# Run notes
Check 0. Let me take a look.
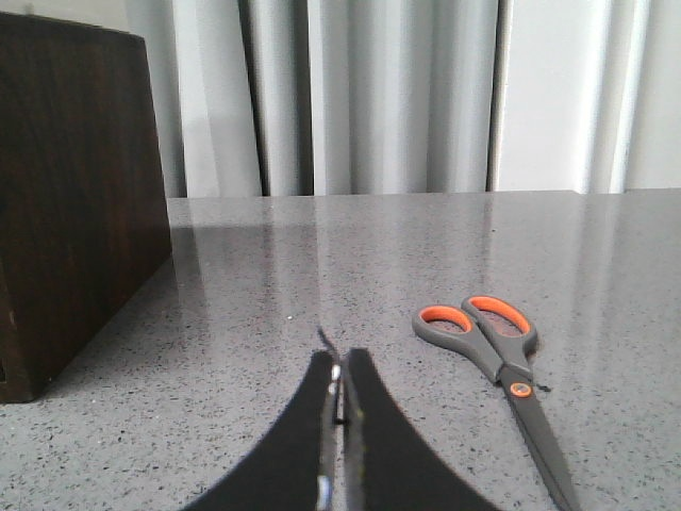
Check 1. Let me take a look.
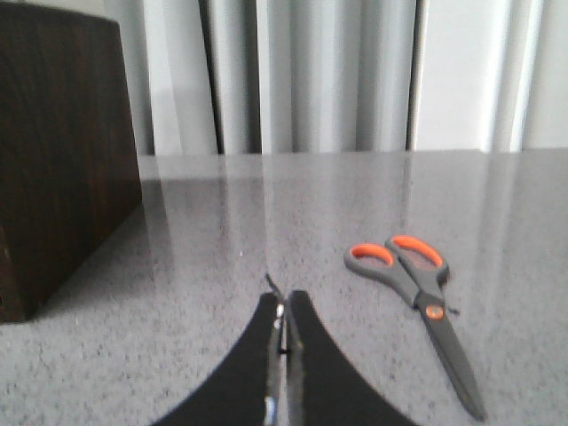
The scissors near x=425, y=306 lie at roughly 293mm from the camera.
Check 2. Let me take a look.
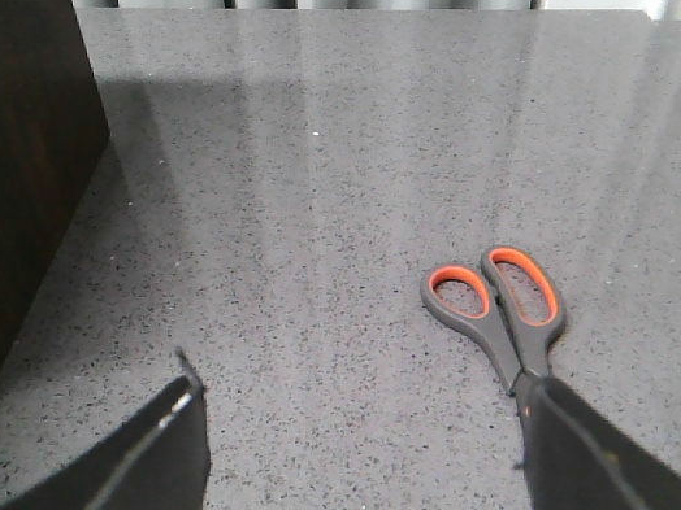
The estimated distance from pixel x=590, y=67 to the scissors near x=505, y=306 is 332mm.
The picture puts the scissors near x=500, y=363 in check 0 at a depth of 307mm.
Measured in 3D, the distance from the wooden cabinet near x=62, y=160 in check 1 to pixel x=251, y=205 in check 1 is 221mm.
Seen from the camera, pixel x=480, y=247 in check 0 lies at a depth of 532mm.
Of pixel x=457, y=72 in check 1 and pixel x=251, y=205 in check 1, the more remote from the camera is pixel x=457, y=72 in check 1.
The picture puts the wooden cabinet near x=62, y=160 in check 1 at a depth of 337mm.
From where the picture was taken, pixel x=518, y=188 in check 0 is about 756mm away.
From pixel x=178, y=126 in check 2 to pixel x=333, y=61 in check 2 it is 166mm.
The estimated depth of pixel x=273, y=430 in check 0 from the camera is 81mm.
